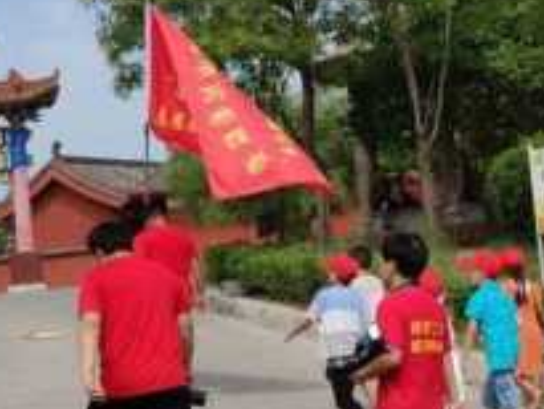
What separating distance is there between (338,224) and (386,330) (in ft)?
97.1

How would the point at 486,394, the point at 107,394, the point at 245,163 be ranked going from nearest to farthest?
the point at 107,394 < the point at 486,394 < the point at 245,163

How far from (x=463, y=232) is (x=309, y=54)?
701 centimetres

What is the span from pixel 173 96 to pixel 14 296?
1970cm

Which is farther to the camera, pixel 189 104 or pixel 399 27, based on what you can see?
pixel 399 27

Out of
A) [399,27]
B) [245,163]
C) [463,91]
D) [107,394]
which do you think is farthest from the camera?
[463,91]

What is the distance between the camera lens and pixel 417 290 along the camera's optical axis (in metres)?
5.82

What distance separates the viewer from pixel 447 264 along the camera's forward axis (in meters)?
17.2

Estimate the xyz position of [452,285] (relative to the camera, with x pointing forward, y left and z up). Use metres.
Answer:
(14.60, -2.06, -0.93)

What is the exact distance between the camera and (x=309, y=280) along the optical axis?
19438 mm

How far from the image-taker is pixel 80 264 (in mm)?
39798

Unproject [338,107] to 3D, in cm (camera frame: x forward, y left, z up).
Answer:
(4021, -207, 303)

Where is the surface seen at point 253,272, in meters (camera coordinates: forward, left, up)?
(21.80, 0.29, -1.13)

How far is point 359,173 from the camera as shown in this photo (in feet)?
102

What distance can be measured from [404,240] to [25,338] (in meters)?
13.8

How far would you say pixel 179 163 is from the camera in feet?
91.1

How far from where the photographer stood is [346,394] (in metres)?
8.95

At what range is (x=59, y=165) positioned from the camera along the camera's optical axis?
3987cm

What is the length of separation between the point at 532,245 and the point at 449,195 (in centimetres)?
691

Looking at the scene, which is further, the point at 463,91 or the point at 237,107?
the point at 463,91

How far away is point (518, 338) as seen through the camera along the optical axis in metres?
9.30

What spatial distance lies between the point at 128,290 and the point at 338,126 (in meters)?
29.7
